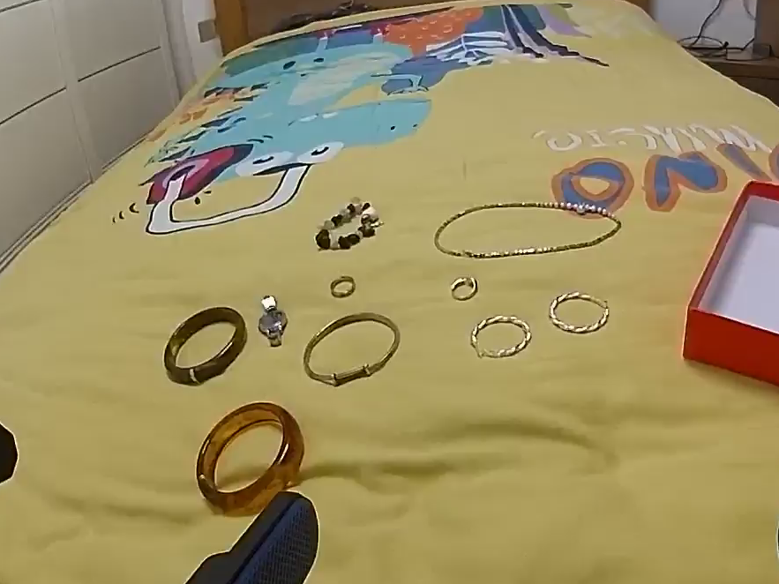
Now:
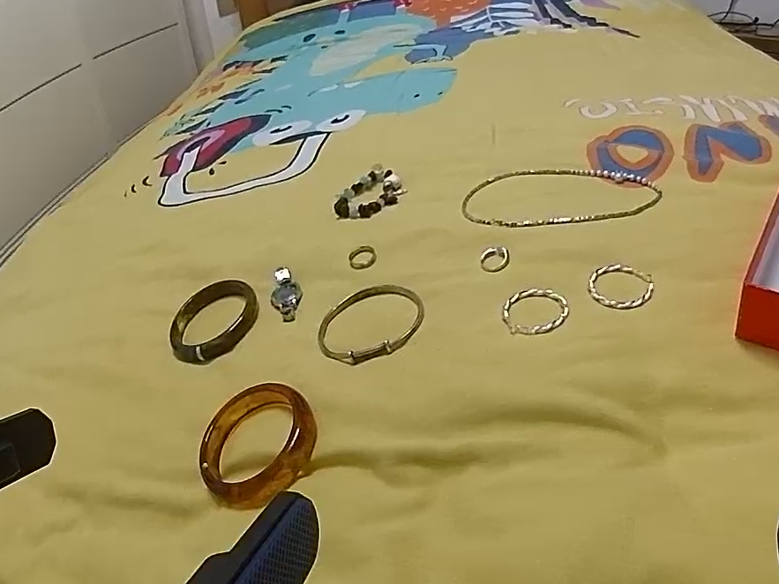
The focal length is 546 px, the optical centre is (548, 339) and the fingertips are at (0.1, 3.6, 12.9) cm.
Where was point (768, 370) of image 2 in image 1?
[713, 386]
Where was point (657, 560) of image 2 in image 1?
[609, 555]
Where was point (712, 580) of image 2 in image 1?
[658, 571]
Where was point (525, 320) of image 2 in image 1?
[491, 344]
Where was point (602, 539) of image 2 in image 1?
[561, 537]
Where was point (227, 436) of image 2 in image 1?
[221, 450]
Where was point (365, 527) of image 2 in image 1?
[351, 528]
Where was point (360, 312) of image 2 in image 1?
[341, 338]
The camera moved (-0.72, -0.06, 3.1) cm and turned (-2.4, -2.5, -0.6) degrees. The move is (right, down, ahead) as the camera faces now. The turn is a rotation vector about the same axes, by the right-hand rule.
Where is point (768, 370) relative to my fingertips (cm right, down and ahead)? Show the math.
In image 1: (713, 386)
Lens distortion: too large to triangulate
Depth by eye ≈ 27.9 cm
Right of the camera ≈ 11.9 cm
Down from the camera ≈ 1.6 cm
From the fingertips = (right, down, depth) − fingertips = (11.9, 1.6, 27.9) − (0.1, 3.6, 12.9) = (11.8, -2.0, 15.0) cm
Is that point where the fingertips would close? no
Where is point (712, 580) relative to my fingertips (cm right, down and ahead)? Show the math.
In image 1: (658, 571)
Lens distortion: too large to triangulate
Depth by eye ≈ 18.8 cm
Right of the camera ≈ 6.3 cm
Down from the camera ≈ 9.2 cm
From the fingertips = (right, down, depth) − fingertips = (6.3, 9.2, 18.8) − (0.1, 3.6, 12.9) = (6.2, 5.6, 5.9) cm
Is that point where the fingertips would close? no
